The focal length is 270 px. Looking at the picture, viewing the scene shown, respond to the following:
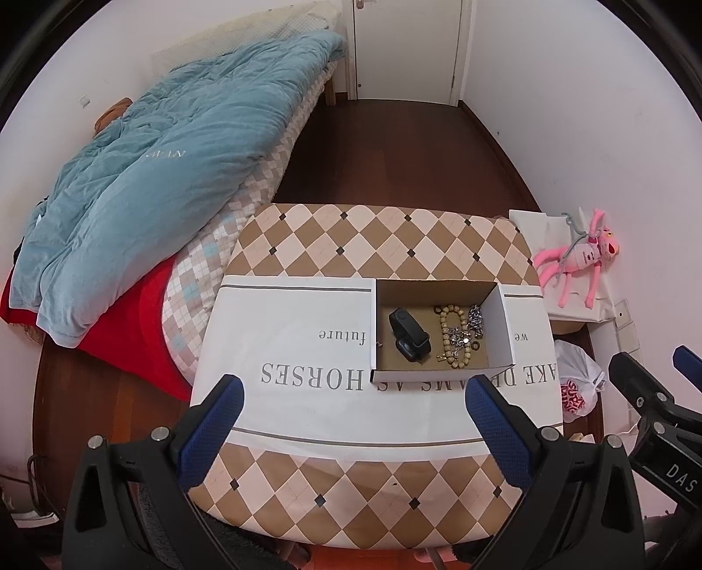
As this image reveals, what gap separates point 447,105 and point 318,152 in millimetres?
1360

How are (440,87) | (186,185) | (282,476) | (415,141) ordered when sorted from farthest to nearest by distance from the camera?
(440,87)
(415,141)
(186,185)
(282,476)

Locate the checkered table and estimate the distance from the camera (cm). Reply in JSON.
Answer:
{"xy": [373, 241], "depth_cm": 46.3}

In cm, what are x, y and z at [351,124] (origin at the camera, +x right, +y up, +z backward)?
(-1.0, 118.3, -156.0)

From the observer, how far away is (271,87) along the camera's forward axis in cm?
57.4

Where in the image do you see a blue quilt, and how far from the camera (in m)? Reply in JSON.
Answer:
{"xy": [167, 176], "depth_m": 0.358}

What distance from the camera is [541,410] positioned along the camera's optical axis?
12.19 inches

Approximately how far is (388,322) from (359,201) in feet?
2.989

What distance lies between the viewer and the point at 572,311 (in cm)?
64.0

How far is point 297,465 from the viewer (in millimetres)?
296

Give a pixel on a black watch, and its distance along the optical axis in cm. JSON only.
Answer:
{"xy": [408, 336], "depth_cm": 33.0}

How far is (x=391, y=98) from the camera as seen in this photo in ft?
5.865

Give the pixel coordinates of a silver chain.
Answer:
[476, 318]

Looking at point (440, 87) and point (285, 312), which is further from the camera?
point (440, 87)

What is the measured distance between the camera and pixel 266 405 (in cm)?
33.5

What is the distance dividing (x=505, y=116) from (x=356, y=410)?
1727 mm

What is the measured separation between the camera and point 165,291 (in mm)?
375

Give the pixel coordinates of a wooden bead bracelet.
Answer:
(449, 327)

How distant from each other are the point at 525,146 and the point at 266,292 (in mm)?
1447

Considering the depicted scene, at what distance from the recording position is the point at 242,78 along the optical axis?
0.823 m

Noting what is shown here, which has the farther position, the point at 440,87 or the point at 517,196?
the point at 440,87

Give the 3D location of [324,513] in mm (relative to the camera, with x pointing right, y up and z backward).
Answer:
(-37, -276, -262)

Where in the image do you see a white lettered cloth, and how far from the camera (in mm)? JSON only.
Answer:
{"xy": [285, 333], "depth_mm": 386}
